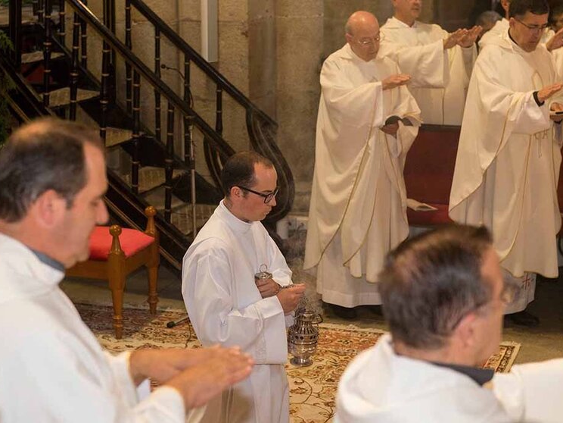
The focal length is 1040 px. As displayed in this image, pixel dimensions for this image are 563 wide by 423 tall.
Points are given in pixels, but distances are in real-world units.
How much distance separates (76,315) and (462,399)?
0.90 meters

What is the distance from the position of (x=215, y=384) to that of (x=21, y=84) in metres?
5.34

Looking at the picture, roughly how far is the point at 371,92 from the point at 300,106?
2.48 metres

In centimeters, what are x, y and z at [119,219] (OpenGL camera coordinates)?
(-114, -6, -731)

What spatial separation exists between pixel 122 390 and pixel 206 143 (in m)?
5.16

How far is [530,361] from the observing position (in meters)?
6.08

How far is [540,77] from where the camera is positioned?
6724 mm

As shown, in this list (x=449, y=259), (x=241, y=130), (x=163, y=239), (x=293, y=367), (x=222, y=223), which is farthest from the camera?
(x=241, y=130)

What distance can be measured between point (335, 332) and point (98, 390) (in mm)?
4447

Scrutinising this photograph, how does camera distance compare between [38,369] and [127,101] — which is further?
[127,101]

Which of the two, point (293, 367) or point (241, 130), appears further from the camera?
point (241, 130)

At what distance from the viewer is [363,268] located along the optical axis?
274 inches

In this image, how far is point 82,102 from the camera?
817 centimetres

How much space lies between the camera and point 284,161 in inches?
296

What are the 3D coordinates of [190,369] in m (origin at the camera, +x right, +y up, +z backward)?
(-0.22, -0.37, -2.47)

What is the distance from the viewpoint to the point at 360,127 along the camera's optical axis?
6.70 m

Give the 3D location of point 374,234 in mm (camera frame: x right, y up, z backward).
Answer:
(616, -152, -6870)

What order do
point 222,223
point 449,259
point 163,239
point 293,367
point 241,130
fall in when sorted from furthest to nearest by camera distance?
point 241,130 > point 163,239 > point 293,367 > point 222,223 > point 449,259

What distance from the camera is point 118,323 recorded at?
21.3 feet

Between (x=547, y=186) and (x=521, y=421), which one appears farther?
(x=547, y=186)

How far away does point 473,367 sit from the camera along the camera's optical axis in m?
2.20

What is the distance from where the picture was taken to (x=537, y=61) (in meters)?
6.74

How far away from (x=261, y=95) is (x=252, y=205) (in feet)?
15.5
